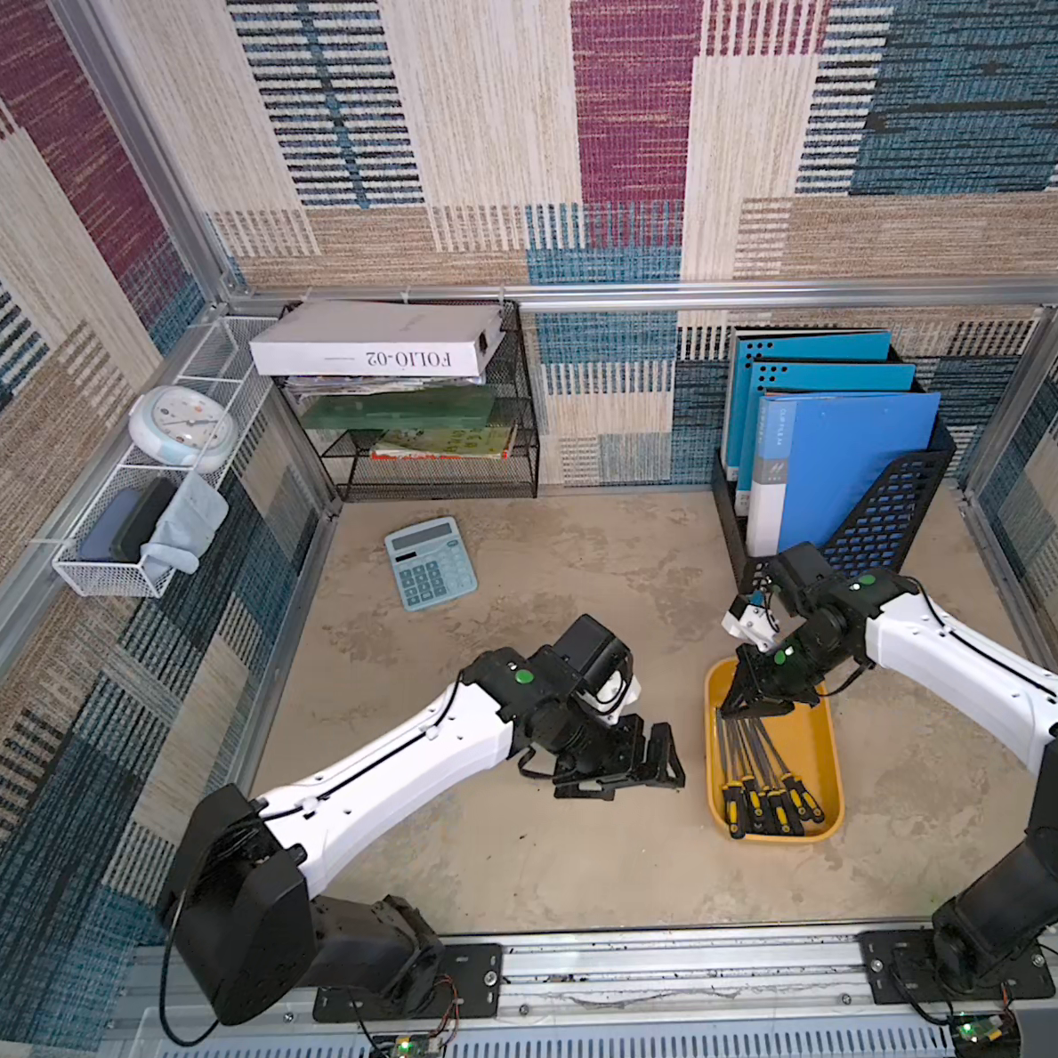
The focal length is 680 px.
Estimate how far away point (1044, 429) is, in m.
1.06
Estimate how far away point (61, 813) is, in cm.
68.3
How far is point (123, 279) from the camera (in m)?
0.78
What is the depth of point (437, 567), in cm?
110.1
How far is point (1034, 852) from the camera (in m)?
0.50
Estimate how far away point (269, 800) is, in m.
0.44
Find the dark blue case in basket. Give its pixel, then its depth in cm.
(127, 517), 66.5 cm
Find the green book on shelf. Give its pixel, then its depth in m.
(448, 407), 1.056 m
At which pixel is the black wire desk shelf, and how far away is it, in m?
(414, 400), 1.021 m
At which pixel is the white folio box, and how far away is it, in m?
(404, 335), 0.839 m
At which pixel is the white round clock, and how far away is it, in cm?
(184, 426), 76.3 cm
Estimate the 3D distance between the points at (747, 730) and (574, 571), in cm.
38.2
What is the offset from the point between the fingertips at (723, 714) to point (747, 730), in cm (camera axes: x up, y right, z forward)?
-5.0, 4.8, 11.2
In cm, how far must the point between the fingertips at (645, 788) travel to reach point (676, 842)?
13.3
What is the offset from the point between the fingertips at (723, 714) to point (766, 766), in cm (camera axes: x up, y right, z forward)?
-8.9, 6.9, 8.1
